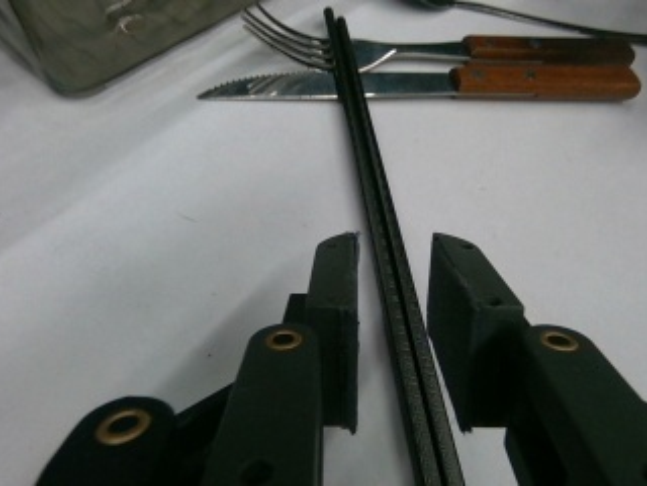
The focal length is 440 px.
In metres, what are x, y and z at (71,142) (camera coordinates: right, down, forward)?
(-0.086, -0.034, 0.156)

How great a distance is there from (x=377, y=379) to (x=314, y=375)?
0.072 metres

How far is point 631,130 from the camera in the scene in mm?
200

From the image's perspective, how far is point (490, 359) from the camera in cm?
7.1

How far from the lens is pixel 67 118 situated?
161 millimetres

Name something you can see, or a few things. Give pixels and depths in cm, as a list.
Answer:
- chopsticks [387, 264]: 14.3 cm
- knife [332, 86]: 18.3 cm
- fork [383, 47]: 19.7 cm

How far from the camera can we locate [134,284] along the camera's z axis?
0.440 feet

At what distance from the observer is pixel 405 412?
4.77 inches

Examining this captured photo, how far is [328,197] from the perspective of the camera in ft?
0.519

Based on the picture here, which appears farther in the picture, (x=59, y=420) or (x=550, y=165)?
(x=550, y=165)

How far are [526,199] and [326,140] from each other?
83 mm

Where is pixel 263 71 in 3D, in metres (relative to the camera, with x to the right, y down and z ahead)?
(-0.025, -0.071, 0.185)

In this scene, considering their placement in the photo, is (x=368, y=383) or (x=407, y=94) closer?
(x=368, y=383)

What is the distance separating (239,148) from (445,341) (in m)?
0.112

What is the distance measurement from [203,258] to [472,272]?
3.53 inches

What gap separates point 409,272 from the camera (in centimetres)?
14.3

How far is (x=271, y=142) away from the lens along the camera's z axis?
16.8 cm

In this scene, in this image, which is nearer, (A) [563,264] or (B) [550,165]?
(A) [563,264]
